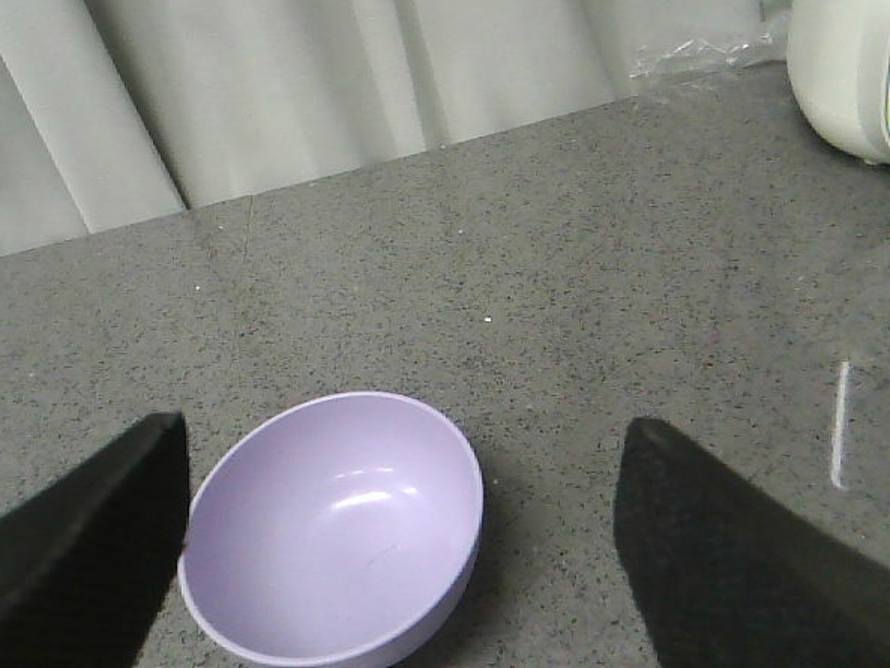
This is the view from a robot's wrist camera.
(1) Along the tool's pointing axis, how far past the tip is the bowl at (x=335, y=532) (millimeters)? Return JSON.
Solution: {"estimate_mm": 195}
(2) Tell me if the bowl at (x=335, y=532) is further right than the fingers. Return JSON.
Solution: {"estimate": false}
